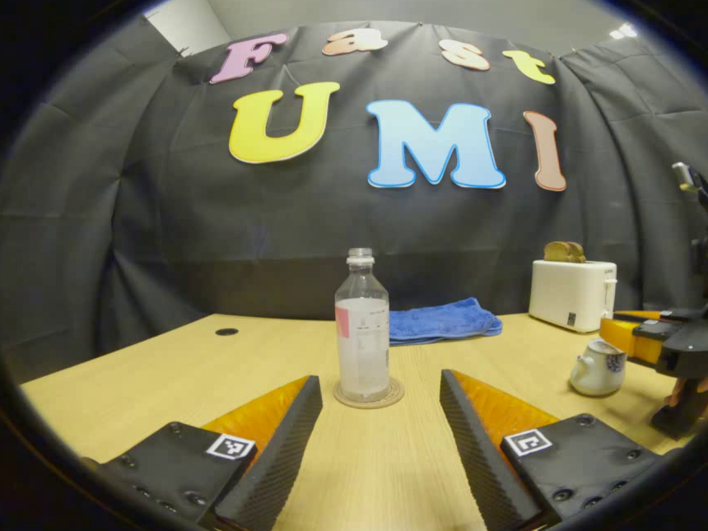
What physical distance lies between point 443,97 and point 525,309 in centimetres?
77.8

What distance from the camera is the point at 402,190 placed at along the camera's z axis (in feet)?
2.144

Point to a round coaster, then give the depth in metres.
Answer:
(372, 402), 0.295 metres

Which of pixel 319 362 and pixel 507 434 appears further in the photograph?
pixel 319 362

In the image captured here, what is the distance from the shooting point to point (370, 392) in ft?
0.988

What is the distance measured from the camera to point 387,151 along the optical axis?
649 millimetres

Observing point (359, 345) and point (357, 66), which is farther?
point (357, 66)

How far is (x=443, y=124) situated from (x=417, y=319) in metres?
0.618

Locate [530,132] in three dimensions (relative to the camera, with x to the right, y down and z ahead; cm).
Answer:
(56.0, -49.3, 60.2)

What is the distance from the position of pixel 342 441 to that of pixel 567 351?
0.423 metres

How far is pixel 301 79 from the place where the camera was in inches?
25.89

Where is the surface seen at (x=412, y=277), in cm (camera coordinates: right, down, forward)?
(15.0, 3.7, 66.8)

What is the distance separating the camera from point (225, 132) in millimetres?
687

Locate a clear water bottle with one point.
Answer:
(362, 333)

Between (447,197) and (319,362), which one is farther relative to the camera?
(447,197)

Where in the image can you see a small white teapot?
(596,369)

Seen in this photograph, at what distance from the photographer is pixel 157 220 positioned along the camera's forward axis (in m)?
0.724

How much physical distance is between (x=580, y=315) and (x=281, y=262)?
0.751 metres

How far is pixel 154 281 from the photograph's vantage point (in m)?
0.740

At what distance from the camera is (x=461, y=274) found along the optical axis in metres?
0.657
